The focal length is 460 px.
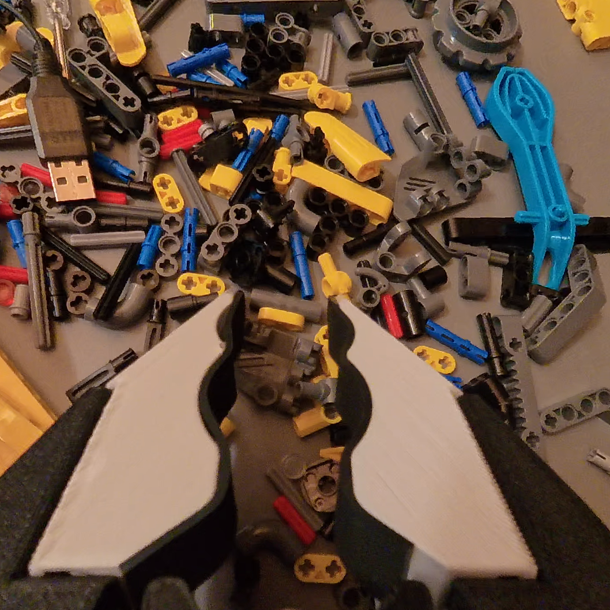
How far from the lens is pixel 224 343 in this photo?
0.108 m

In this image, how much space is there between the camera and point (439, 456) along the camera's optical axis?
0.079 m

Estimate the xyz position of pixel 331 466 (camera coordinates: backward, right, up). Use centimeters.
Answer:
(-14.3, 0.8, -5.2)

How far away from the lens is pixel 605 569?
0.061m

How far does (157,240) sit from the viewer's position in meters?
0.156

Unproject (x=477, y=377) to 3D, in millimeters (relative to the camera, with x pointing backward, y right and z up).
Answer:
(-156, 58, -26)

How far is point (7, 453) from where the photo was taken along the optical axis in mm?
122

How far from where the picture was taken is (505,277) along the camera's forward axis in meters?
0.176

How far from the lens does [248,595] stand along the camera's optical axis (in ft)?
0.414

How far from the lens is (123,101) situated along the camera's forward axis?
0.163 metres

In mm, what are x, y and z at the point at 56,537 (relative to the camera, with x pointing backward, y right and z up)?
(-63, -36, -34)

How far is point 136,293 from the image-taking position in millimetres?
145

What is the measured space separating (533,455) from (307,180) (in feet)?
0.394
